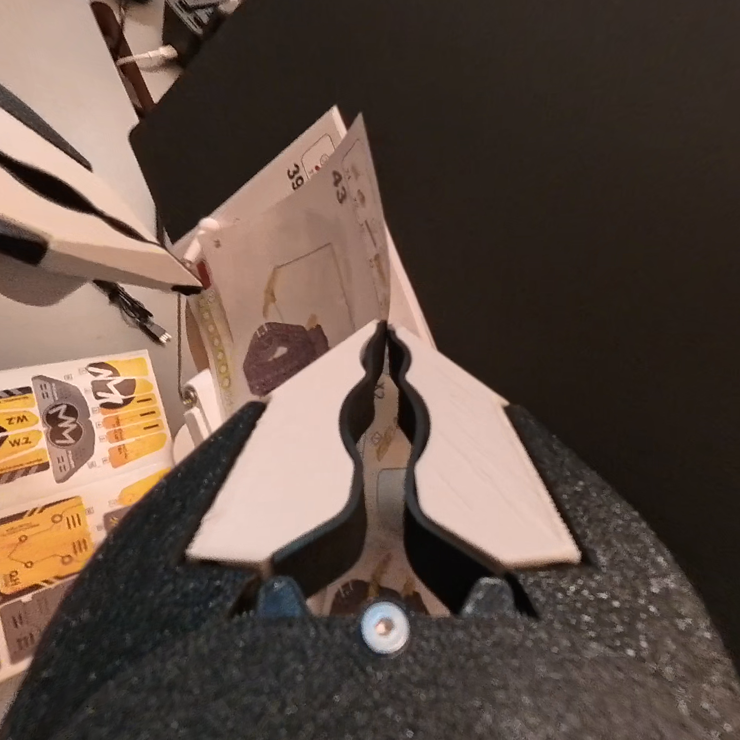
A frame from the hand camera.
Of the spot at pixel (277,355) and the spot at pixel (54,115), is the latter farther from the camera? Yes or no?

yes

Is the spot at pixel (413,19) nearer than 300 millimeters to the camera or not? Yes or no?

yes

The spot at pixel (723,403): less than 60 millimeters from camera? Yes or no?

no

